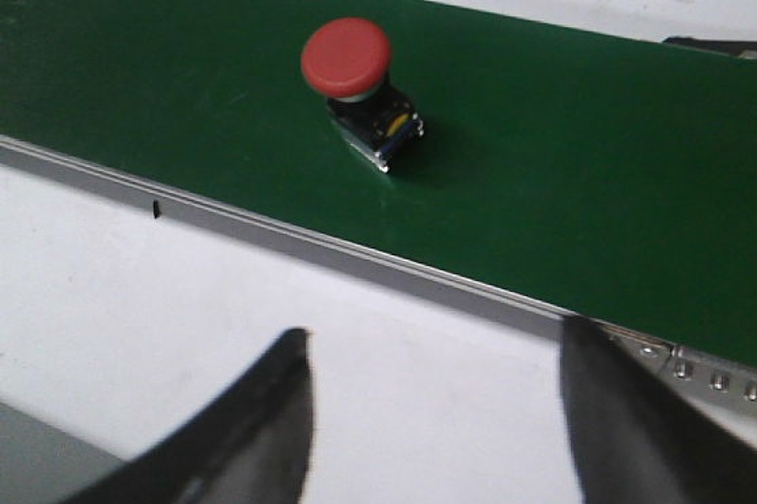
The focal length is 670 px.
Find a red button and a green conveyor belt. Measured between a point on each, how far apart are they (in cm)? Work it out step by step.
Red button: at (345, 56), depth ≈ 28.2 cm
Green conveyor belt: at (674, 193), depth ≈ 30.4 cm
Difference across the image ≈ 15.7 cm
Depth difference = 30.4 - 28.2 = 2.2 cm
Total distance = sqrt(difference across the image^2 + depth difference^2) = sqrt(15.7^2 + 2.2^2) = 15.9 cm
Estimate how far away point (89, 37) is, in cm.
40.3
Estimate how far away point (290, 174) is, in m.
0.338
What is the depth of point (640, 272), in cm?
29.1
